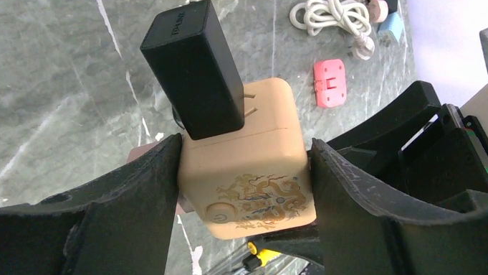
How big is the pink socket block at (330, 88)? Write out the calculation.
True span ≈ 6.5 cm
Edge pixels: (328, 59), (332, 106)
Apparent span = sqrt((332 - 328)^2 + (106 - 59)^2) = 47 px
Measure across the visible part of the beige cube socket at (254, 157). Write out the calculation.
True span ≈ 5.4 cm
Edge pixels: (177, 173), (305, 148)
Apparent span = sqrt((305 - 177)^2 + (173 - 148)^2) = 130 px
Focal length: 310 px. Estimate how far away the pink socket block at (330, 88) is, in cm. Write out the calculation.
Distance from the camera = focal length * true span / apparent span = 310 * 6.5 / 47 = 42.9 cm
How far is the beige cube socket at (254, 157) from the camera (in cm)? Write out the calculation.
Distance from the camera = focal length * true span / apparent span = 310 * 5.4 / 130 = 12.9 cm
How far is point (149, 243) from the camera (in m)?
0.102
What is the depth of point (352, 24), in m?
0.429
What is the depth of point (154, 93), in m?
0.275
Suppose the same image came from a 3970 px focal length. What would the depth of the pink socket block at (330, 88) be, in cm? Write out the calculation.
Distance from the camera = focal length * true span / apparent span = 3970 * 6.5 / 47 = 549.0 cm
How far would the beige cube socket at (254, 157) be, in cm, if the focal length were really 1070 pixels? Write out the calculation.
Distance from the camera = focal length * true span / apparent span = 1070 * 5.4 / 130 = 44.4 cm
